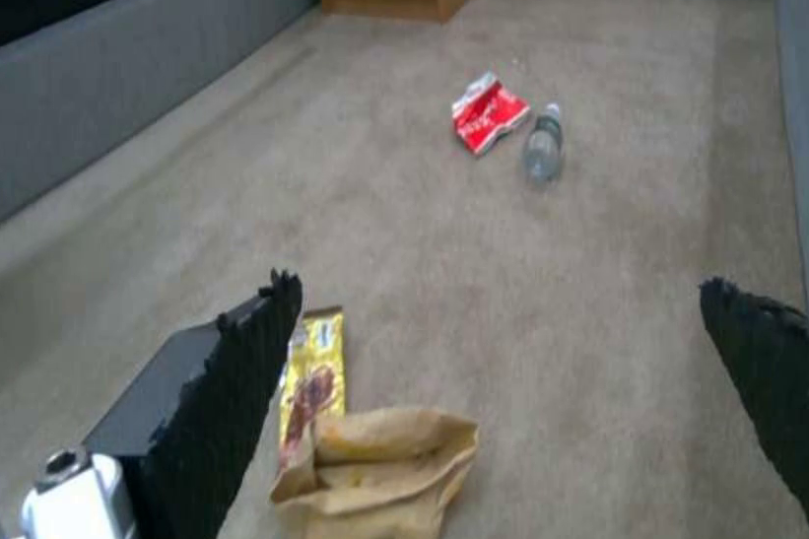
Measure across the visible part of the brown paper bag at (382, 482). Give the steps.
Actual size ≈ 16.8 cm
Edges: (271, 493), (465, 475)
Size in pixels = √((465 − 271)² + (493 − 475)²) = 195 px
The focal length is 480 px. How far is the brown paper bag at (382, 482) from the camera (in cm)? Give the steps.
Depth = focal length × actual size / size in pixels = 480 × 16.8 / 195 = 41.4 cm
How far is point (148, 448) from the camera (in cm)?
6.7
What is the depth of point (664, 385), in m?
0.535
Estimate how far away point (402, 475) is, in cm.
44.9
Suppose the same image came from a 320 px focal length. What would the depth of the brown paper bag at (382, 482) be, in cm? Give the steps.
Depth = focal length × actual size / size in pixels = 320 × 16.8 / 195 = 27.6 cm
